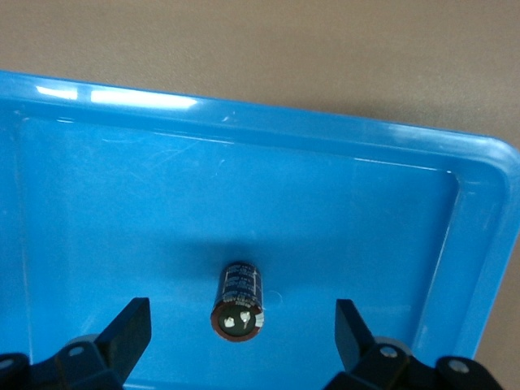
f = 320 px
Q1. Looking at this picture, how long is the capacitor at (237, 314)?
A1. About 2.0 in.

Q2. Is the capacitor at (237, 314)'s width under 0.54 in?
A2. Nope.

Q3. Estimate the camera's range to the capacitor at (237, 314).
A3. About 7.0 in.

